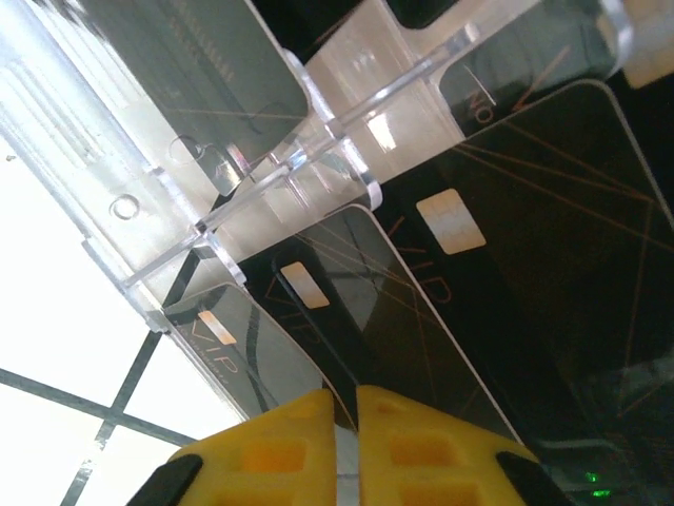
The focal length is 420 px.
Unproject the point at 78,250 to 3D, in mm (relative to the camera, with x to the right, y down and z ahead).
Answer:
(-74, -2, 119)

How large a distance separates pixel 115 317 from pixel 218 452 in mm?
76

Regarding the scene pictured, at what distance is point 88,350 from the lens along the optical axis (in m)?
0.122

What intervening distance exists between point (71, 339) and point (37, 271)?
0.022 metres

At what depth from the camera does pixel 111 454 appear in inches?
4.96

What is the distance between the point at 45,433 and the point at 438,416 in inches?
4.58

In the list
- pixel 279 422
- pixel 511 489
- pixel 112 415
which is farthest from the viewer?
pixel 112 415

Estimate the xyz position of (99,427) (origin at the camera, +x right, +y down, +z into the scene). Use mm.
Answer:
(-72, 51, 125)

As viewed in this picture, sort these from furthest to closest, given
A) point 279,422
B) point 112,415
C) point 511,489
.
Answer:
1. point 112,415
2. point 279,422
3. point 511,489

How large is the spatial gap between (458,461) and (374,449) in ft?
0.043

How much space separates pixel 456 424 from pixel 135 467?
0.351 feet

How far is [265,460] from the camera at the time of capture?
0.236 feet

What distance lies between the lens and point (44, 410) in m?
0.121

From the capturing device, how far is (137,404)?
126 mm

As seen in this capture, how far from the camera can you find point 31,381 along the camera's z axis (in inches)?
4.69

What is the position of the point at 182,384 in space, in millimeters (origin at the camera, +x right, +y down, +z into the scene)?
(-48, 39, 129)

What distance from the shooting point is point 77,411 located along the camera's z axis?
0.402 ft

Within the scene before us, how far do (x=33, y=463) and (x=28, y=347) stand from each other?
1.37 inches

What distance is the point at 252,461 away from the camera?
0.231 feet

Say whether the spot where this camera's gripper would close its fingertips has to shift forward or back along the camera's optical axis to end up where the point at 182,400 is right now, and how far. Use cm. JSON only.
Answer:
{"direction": "forward", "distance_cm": 3.6}

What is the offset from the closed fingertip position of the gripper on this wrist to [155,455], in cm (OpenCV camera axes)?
(-5.9, 2.8, 3.6)

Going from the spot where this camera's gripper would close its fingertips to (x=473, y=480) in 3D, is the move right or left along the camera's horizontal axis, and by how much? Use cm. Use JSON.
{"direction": "right", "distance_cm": 1.7}

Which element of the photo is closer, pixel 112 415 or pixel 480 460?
pixel 480 460

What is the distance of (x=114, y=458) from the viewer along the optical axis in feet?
0.414

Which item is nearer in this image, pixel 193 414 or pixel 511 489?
pixel 511 489

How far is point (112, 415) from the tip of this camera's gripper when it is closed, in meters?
0.078

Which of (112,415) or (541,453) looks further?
(112,415)
